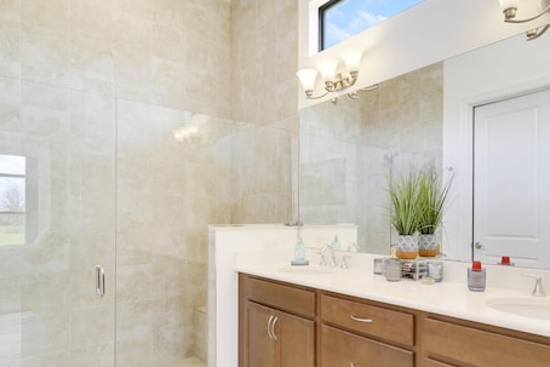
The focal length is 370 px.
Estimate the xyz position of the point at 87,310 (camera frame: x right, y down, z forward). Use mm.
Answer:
(-1147, 793, 2384)

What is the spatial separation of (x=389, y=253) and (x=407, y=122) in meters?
0.76

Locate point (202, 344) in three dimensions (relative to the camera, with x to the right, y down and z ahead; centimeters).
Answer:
(-49, 111, 254)

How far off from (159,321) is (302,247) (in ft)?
3.77

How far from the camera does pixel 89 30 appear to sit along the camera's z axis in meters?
3.05

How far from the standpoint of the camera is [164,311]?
2.67 m

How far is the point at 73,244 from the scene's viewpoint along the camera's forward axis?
7.74 feet

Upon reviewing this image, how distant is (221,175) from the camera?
111 inches

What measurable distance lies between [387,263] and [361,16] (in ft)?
5.64

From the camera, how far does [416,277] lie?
5.93 ft

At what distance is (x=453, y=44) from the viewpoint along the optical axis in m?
1.89

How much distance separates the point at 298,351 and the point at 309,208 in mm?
1102

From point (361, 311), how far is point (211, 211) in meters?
1.51

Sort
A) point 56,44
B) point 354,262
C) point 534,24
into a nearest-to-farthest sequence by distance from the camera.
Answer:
point 534,24 → point 354,262 → point 56,44

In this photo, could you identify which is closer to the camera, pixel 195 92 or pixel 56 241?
pixel 56 241

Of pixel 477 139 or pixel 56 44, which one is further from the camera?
pixel 56 44

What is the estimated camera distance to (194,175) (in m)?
2.75

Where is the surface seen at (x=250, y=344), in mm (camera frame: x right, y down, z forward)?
(-150, 1012, 2291)

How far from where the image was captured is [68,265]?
2358 mm

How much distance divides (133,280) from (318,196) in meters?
1.37

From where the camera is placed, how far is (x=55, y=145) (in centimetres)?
244

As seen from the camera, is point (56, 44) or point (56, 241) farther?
point (56, 44)

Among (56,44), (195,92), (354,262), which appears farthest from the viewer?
(195,92)
